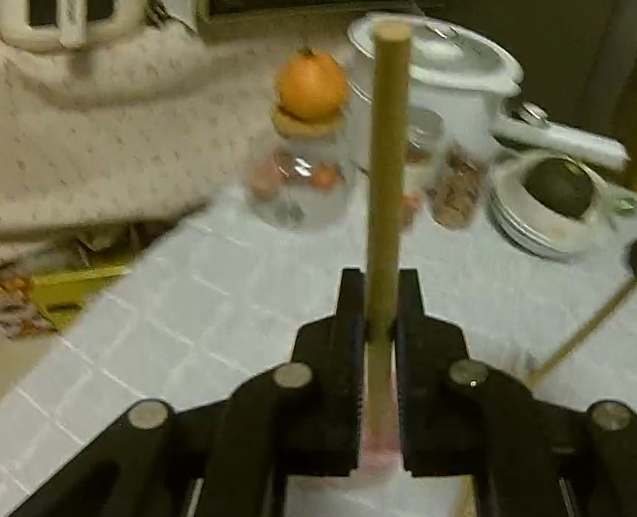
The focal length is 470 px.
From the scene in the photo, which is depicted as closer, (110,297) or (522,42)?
(110,297)

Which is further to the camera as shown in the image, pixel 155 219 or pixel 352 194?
pixel 155 219

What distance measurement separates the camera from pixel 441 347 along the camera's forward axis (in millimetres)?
90

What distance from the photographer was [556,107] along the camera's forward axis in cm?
79.1

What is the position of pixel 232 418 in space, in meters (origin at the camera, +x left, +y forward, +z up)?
(0.015, 0.074, -0.027)

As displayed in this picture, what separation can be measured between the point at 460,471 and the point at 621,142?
102.6 centimetres

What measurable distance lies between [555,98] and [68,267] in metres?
0.924

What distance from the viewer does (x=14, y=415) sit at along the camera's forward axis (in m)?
0.343

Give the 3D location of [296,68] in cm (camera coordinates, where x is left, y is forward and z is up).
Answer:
(2.6, 45.2, 19.4)

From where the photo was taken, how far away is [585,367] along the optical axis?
1.436ft

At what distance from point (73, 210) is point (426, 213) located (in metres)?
0.502

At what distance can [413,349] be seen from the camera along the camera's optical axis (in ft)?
0.293

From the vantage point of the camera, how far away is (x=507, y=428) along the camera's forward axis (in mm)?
66

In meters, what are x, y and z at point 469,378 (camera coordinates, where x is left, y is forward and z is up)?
(-0.026, 0.078, -0.022)

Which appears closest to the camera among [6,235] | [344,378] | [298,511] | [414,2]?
[344,378]

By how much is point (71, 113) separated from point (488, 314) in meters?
0.597

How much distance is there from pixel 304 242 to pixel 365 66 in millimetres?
227

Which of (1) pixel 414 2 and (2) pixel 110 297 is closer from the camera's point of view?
(2) pixel 110 297

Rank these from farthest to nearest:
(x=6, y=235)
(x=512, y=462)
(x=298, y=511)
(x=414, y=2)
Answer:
(x=414, y=2) > (x=6, y=235) > (x=298, y=511) > (x=512, y=462)

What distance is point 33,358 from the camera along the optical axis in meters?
0.646

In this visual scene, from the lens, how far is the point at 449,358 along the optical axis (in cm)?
8.7

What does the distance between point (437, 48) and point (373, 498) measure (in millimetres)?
520

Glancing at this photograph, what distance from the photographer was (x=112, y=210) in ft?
2.114
